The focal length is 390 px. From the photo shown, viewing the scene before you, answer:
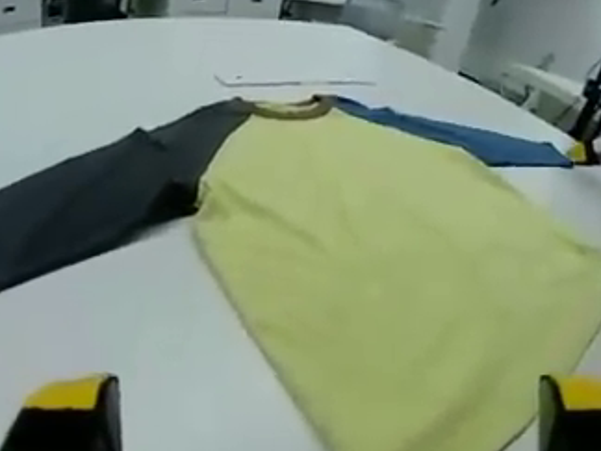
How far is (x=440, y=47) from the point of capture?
413.0 centimetres

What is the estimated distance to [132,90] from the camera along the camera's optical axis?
0.461 meters

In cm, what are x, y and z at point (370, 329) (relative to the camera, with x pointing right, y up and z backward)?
(4.1, -6.1, -22.3)

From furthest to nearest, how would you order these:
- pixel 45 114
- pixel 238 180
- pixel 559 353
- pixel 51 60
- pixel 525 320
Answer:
pixel 51 60, pixel 45 114, pixel 238 180, pixel 525 320, pixel 559 353

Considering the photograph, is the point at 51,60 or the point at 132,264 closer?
the point at 132,264

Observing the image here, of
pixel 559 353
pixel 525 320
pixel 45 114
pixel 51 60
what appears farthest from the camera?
pixel 51 60

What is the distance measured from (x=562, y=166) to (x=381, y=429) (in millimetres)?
596

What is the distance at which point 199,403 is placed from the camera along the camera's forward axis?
0.168 metres

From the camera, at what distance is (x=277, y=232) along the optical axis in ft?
0.913

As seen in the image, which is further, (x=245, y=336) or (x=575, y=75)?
(x=575, y=75)

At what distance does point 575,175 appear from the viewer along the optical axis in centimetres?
54.3

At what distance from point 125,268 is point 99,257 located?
0.022 meters

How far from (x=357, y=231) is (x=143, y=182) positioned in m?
0.174

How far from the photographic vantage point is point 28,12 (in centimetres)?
151.9

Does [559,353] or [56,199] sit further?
[56,199]

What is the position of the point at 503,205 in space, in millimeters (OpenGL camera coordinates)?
(220, 22, -383)

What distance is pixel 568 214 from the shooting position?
0.408 m

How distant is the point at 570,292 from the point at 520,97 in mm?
3239

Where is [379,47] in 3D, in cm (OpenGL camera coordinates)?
(22.7, 52.4, -105.1)

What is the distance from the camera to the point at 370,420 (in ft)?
0.571

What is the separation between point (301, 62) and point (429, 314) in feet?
1.992

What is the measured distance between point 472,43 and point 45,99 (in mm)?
5689

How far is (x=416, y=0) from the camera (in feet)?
13.462
